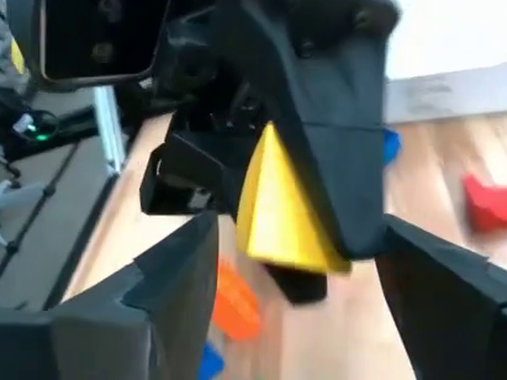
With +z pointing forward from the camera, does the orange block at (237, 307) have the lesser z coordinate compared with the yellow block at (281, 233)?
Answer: no
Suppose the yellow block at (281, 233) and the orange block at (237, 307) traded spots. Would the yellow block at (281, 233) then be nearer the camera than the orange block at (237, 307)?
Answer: no
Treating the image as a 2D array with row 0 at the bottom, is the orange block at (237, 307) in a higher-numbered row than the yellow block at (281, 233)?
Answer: no
